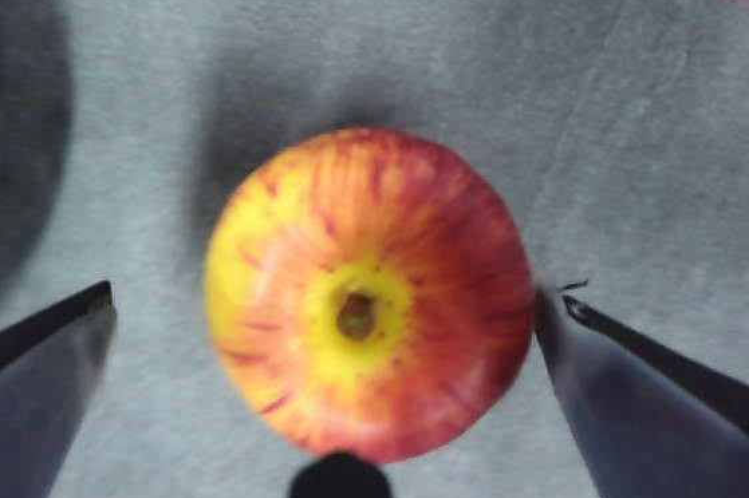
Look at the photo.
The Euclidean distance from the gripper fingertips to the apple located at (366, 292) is 2.0 cm.
